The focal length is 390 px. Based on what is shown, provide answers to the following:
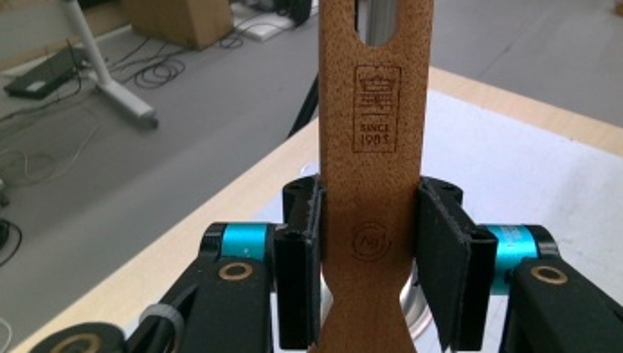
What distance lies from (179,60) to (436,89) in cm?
176.0

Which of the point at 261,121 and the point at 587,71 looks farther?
the point at 587,71

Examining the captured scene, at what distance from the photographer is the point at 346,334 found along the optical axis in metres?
0.09

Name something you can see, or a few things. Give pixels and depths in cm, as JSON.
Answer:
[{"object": "wooden spatula", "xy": [373, 199], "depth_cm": 9.3}]

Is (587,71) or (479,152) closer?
(479,152)

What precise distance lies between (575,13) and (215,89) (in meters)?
2.27

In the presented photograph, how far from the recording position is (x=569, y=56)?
2.00m

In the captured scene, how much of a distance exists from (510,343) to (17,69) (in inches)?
102.04

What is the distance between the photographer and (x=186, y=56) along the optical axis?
2.12 m

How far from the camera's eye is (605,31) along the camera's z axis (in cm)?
221.2

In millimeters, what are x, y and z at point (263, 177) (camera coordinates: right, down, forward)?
(-60, 1, 499)

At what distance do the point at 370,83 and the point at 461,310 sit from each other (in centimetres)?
4.9

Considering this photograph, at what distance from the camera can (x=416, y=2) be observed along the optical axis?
0.08 meters

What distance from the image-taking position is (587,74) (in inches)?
73.56

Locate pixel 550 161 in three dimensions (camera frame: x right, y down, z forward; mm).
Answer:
(309, -20, 489)

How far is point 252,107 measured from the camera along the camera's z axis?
1747 millimetres

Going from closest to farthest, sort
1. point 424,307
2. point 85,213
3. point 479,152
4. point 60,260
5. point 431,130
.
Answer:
point 424,307 < point 479,152 < point 431,130 < point 60,260 < point 85,213

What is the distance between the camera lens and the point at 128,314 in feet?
1.20
